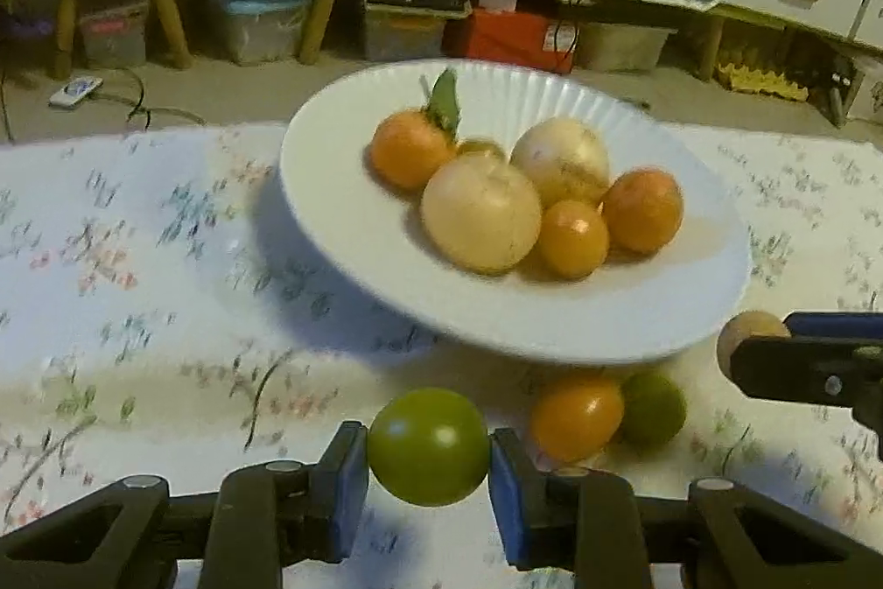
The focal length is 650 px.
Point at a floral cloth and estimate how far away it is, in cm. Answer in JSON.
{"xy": [10, 305], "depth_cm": 22.5}
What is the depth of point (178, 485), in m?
0.193
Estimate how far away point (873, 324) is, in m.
0.169
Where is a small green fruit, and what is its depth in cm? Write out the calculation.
Position in the image: (427, 447)
Edges: (428, 388), (428, 507)
Size in the image = 507 - 388 = 119 px
Physical size ≈ 2.8 cm
Depth = focal length * physical size / size in the image = 650 * 2.8 / 119 = 15.3 cm
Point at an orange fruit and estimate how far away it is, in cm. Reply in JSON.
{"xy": [576, 417], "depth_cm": 21.4}
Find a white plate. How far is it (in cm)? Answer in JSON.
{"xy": [351, 252], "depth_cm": 23.0}
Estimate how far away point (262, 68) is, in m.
1.075
